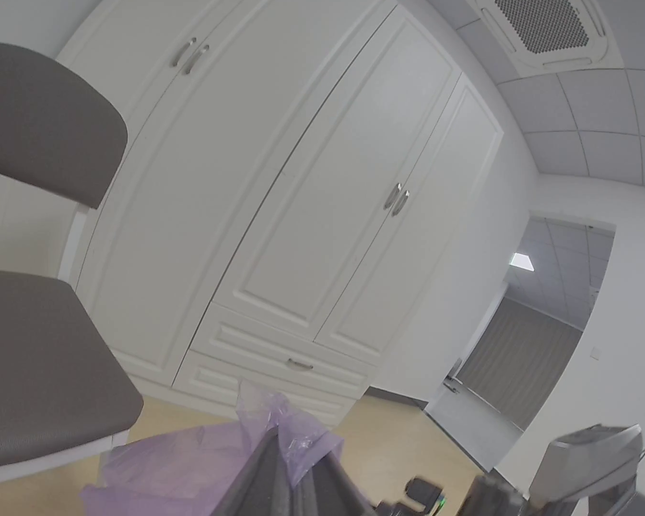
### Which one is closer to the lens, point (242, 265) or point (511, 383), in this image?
In the depth comparison of point (242, 265) and point (511, 383), the closer one is point (242, 265).

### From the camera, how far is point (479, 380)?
The z-distance from the camera to point (479, 380) is 5.38 m.

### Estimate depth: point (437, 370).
Seen from the camera, point (437, 370) lies at a depth of 2.17 m.

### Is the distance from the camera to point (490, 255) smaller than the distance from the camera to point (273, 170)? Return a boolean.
False

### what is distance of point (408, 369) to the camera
Point (408, 369) lies at roughly 1.99 m from the camera.

